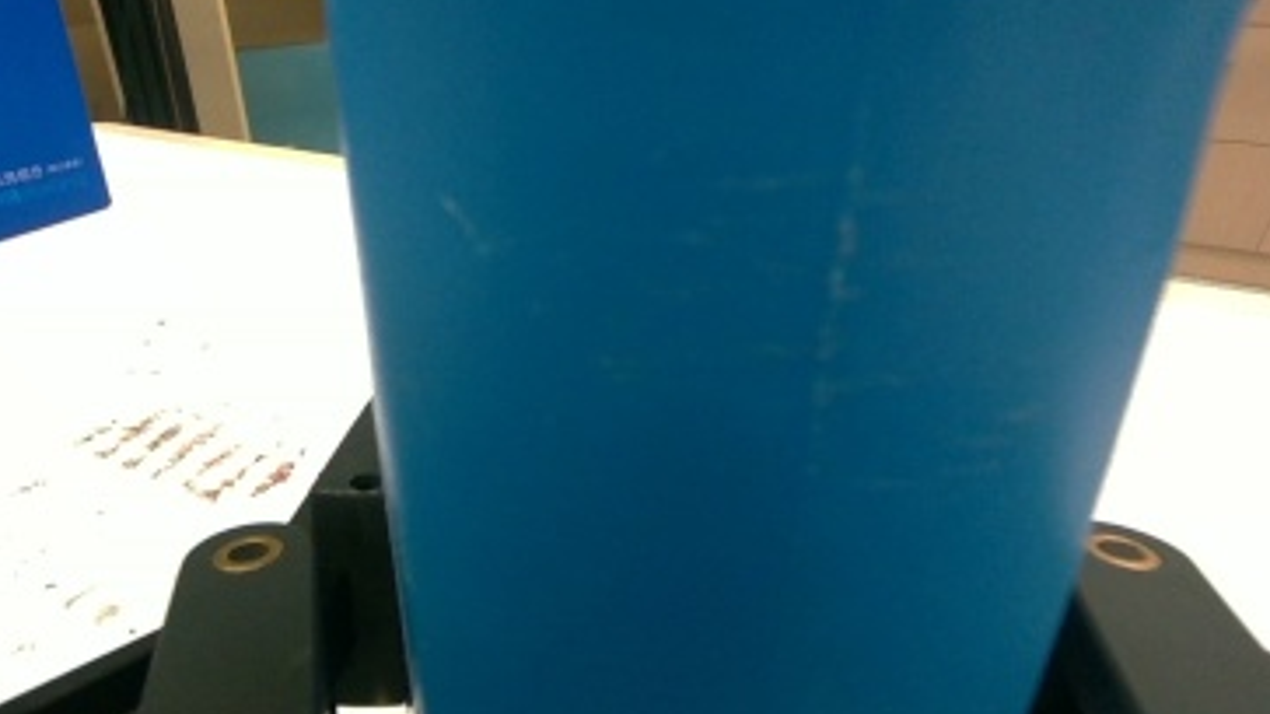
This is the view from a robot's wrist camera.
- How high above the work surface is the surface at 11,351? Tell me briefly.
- Relative to the work surface, the height of the surface at 11,351 is 0 mm.
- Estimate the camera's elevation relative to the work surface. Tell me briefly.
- The lens's height over the work surface is 133 mm.
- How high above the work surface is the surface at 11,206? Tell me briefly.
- Measured up from the work surface, the surface at 11,206 is at 17 mm.
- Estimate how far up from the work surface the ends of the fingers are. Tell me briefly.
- To bring its tips level with the work surface, the hand must descend 70 mm.
